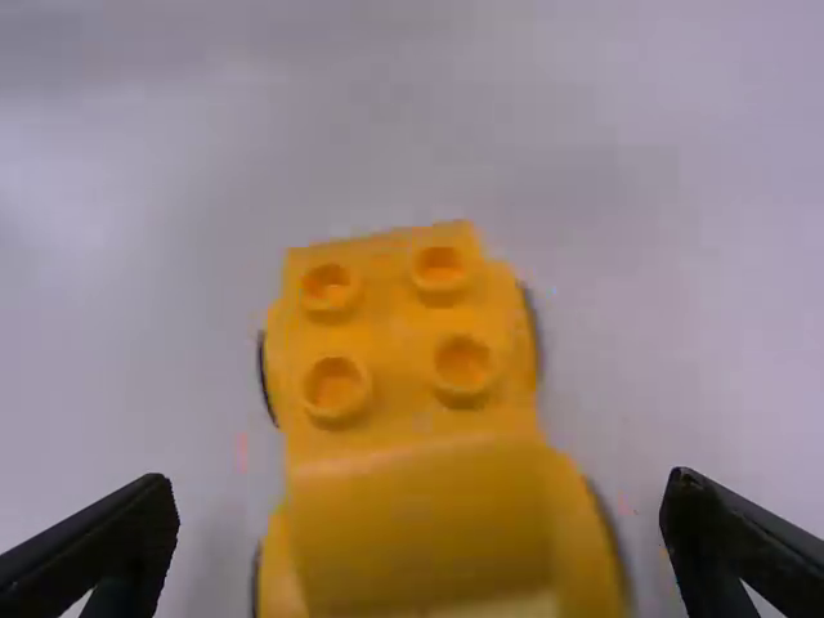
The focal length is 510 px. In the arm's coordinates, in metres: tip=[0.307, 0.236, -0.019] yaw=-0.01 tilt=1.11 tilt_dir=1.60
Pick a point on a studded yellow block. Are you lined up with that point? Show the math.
Studded yellow block: at (433, 505)
Where the gripper would land if it went straight down: (417, 500)
Error right in the picture ≈ 0.004 m
Error up in the picture ≈ -0.010 m
Picture right, in the arm's axes = (cos(yaw), sin(yaw)) = (cos(-0.01), sin(-0.01)) = (1.000, -0.010)
Picture up, in the arm's axes = (-sin(yaw), cos(yaw)) = (0.010, 1.000)
Move = error right × picture right + error up × picture up = 0.004 × (1.000, -0.010) + (-0.010) × (0.010, 1.000) = (0.004, -0.010) m
Goal = tip + move = (0.307, 0.236) + (0.004, -0.010) = (0.311, 0.226) m
Distance to move = √(0.004² + (-0.010)²) = 0.011 m
Lined up (within 0.02 m)? 0.011 < 0.02, so yes
